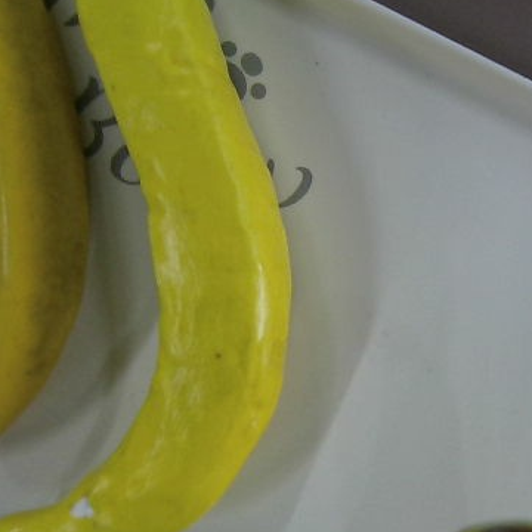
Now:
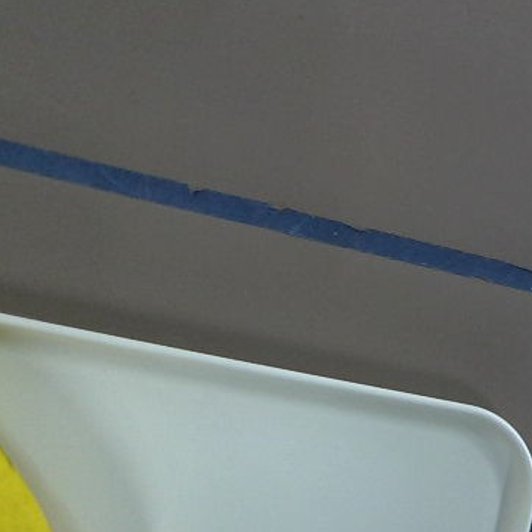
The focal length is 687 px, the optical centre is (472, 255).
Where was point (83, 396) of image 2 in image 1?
[503, 169]
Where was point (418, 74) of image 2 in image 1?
out of view
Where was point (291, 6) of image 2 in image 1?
out of view
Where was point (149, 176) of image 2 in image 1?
out of view
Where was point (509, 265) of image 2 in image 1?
out of view
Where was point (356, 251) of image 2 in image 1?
out of view
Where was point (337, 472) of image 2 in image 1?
out of view
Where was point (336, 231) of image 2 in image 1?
out of view
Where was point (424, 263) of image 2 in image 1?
out of view
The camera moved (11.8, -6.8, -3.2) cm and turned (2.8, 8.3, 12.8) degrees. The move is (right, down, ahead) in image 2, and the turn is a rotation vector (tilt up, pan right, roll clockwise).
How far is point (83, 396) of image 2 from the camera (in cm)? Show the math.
In image 1: (503, 169)
Lens distortion: small
With the camera's turn undone = (503, 169) rotated by (-2.8, -8.3, -12.8) degrees = (388, 209)
Shift in x = 388 - 83 = 305 px
Pixels from centre = 388 - 472 = -84 px
Depth = (focal length * move right - pixels from centre * move ahead) / shift = (687 * 11.8 - (-84) * (-3.2)) / 305 = (8106.6 - 268.8) / 305 = 7837.8 / 305 = 25.7 cm
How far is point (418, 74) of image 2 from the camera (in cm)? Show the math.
In image 1: out of view, so can't triangulate
Depth ~ 28.4 cm
